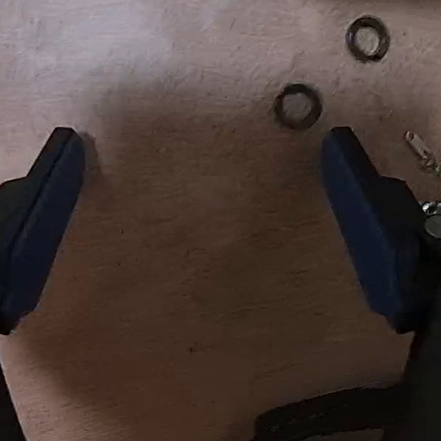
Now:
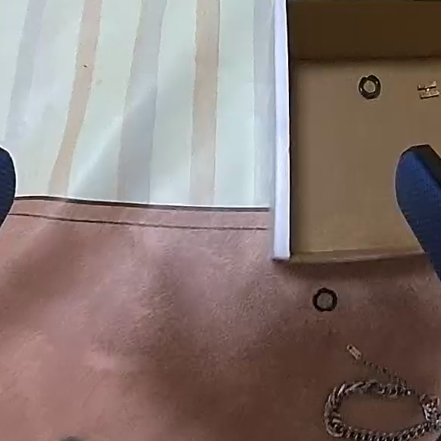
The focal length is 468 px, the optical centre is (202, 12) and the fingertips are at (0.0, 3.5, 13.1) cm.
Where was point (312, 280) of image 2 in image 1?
out of view
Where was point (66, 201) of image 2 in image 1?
out of view
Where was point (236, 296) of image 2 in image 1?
[211, 24]
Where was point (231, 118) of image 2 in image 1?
out of view
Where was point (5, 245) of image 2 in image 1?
out of view
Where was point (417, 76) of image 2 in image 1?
out of view
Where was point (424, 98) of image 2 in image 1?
out of view
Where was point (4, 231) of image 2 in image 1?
out of view
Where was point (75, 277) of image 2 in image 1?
out of view
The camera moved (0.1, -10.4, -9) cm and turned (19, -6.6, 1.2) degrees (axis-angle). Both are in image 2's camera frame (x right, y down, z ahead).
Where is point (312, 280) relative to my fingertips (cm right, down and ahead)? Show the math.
Same point in image 1: out of view, so can't triangulate
Estimated depth ≈ 21.5 cm
Right of the camera ≈ 5.8 cm
Down from the camera ≈ 14.3 cm
Offset = (right, down, depth) − fingertips = (5.8, 14.3, 21.5) − (0.0, 3.5, 13.1) = (5.8, 10.8, 8.4) cm
Is that point where the fingertips would close? no
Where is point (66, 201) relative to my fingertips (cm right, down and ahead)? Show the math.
Same point in image 1: out of view, so can't triangulate
Estimated depth ≈ 23.8 cm
Right of the camera ≈ -7.6 cm
Down from the camera ≈ 10.6 cm
Offset = (right, down, depth) − fingertips = (-7.6, 10.6, 23.8) − (0.0, 3.5, 13.1) = (-7.6, 7.1, 10.7) cm
Is that point where the fingertips would close? no
